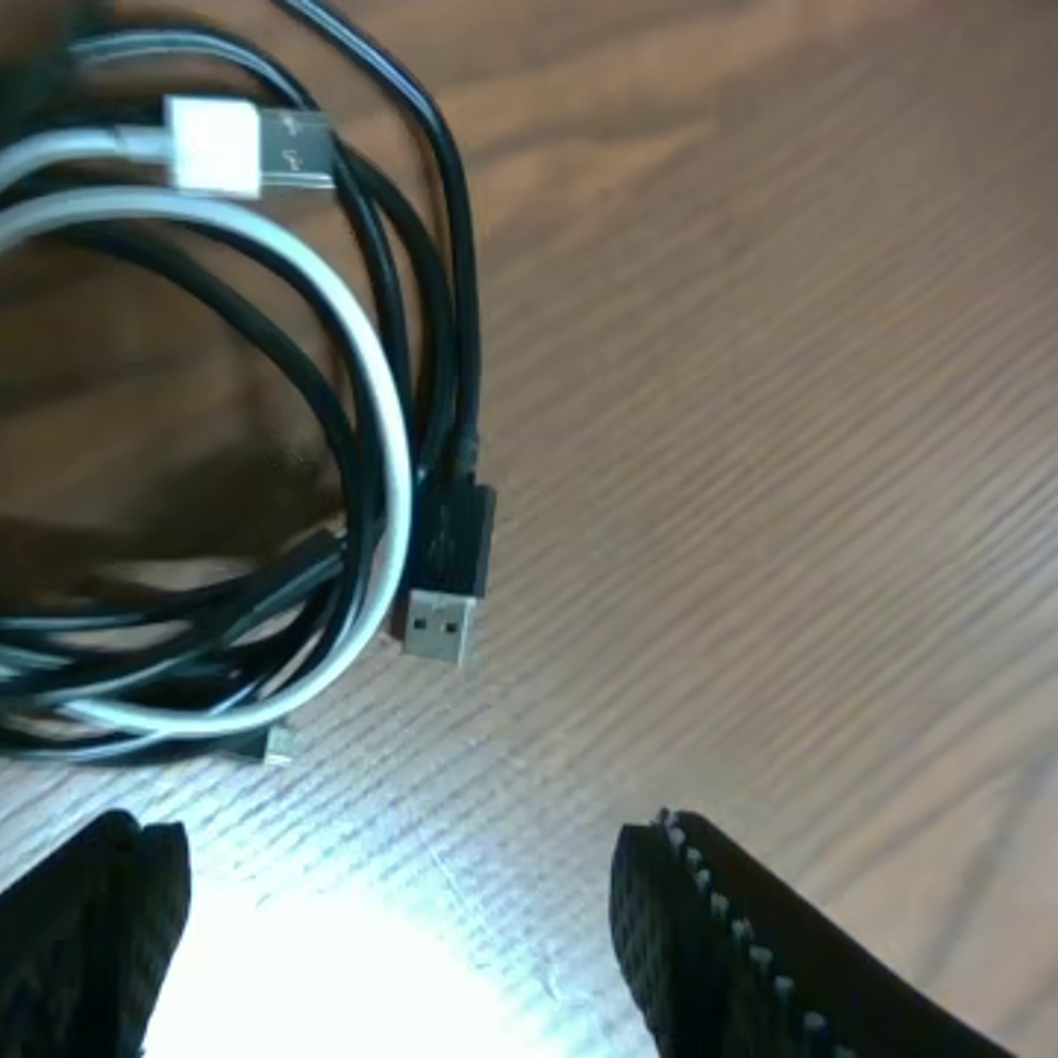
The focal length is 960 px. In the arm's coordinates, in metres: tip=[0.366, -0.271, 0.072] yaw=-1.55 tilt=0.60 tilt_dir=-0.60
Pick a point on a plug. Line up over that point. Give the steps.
Plug: pixel (451, 533)
Spot straight below the gripper: (239, 735)
Gap right in the image ~ 0.038 m
Gap up in the image ~ 0.035 m
Image right, in the arm's axes = (cos(yaw), sin(yaw)) = (cos(-1.55), sin(-1.55)) = (0.021, -1.000)
Image up, in the arm's axes = (-sin(yaw), cos(yaw)) = (1.000, 0.021)
Move = gap right * image right + gap up * image up = 0.038 * (0.021, -1.000) + 0.035 * (1.000, 0.021) = (0.036, -0.037) m
New position = tip + move = (0.366, -0.271) + (0.036, -0.037) = (0.402, -0.308) m
Distance to move = sqrt(0.036**2 + (-0.037)**2) = 0.052 m
Lined up before moving (within 0.02 m)? 0.052 >= 0.02, so no
